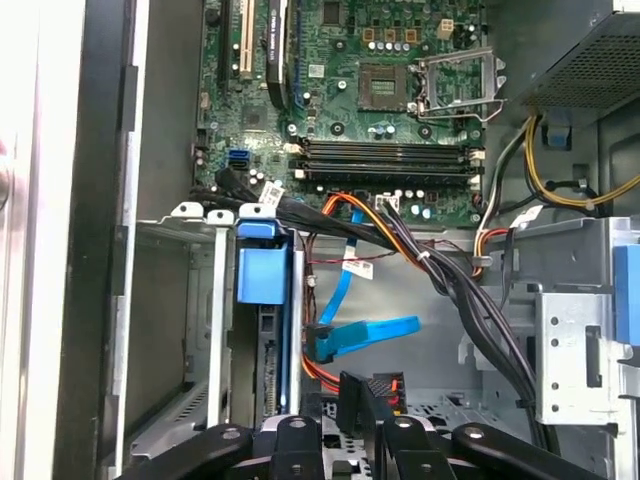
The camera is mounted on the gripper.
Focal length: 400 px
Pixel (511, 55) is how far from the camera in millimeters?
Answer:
306 mm
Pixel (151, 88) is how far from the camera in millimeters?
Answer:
217 mm
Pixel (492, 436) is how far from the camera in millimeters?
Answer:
106 mm
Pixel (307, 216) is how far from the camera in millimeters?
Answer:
265 mm
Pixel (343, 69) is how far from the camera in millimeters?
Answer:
342 mm
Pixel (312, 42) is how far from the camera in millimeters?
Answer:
345 mm
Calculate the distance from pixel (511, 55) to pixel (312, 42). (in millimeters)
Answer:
163 mm
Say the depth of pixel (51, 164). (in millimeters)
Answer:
357 mm
